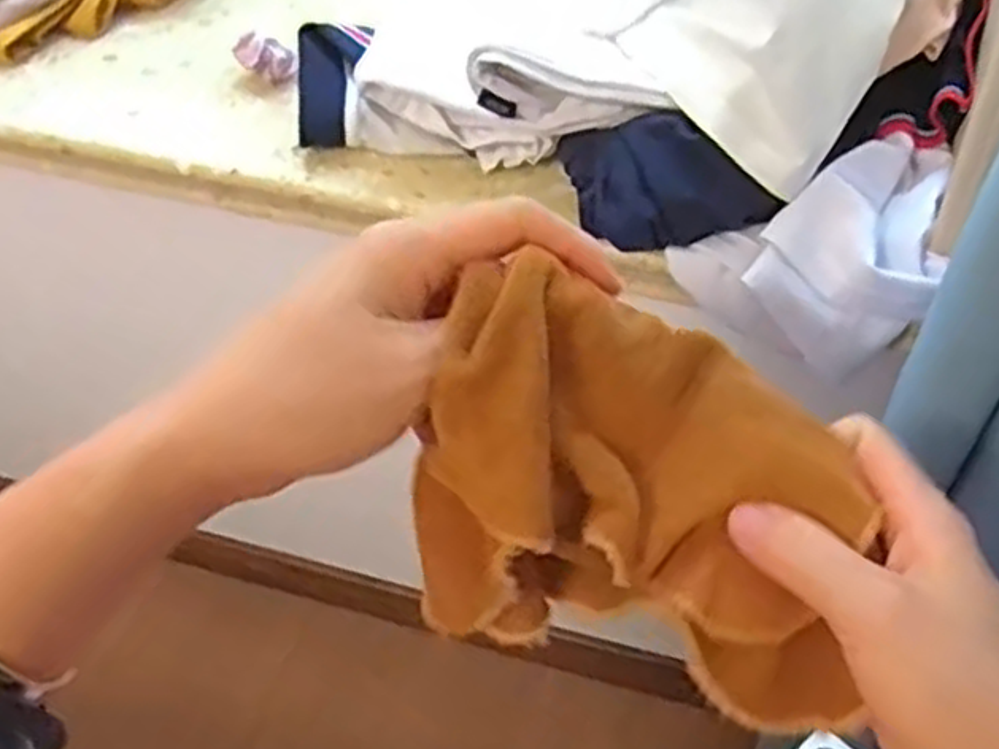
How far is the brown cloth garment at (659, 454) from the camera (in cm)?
34.8
